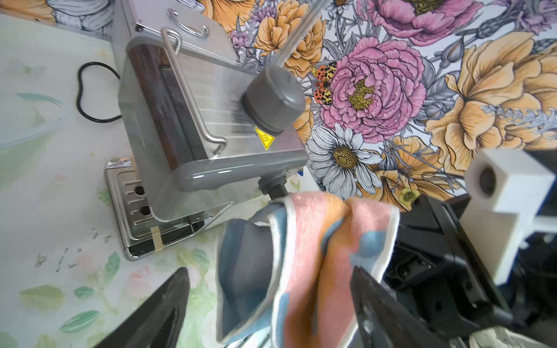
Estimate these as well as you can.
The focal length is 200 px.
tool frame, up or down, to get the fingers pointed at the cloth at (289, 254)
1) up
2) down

2)

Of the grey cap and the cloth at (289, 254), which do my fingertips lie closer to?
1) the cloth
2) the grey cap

1)

